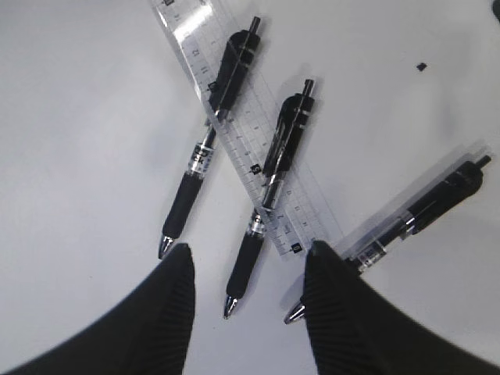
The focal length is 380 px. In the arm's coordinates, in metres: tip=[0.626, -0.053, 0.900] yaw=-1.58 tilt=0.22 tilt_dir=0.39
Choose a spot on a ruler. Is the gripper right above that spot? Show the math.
Ruler: pixel (248, 142)
Spot straight below the gripper: (259, 178)
Offset right in the picture ≈ -0.006 m
Offset up in the picture ≈ 0.021 m
Picture right, in the arm's axes = (cos(yaw), sin(yaw)) = (cos(-1.58), sin(-1.58)) = (-0.009, -1.000)
Picture up, in the arm's axes = (-sin(yaw), cos(yaw)) = (1.000, -0.009)
Move = offset right * picture right + offset up * picture up = -0.006 * (-0.009, -1.000) + 0.021 * (1.000, -0.009) = (0.021, 0.006) m
New position = tip + move = (0.626, -0.053) + (0.021, 0.006) = (0.647, -0.047) m
Length of the move = sqrt(0.021^2 + 0.006^2) = 0.022 m
Lined up (within 0.02 m)? 0.022 >= 0.02, so no
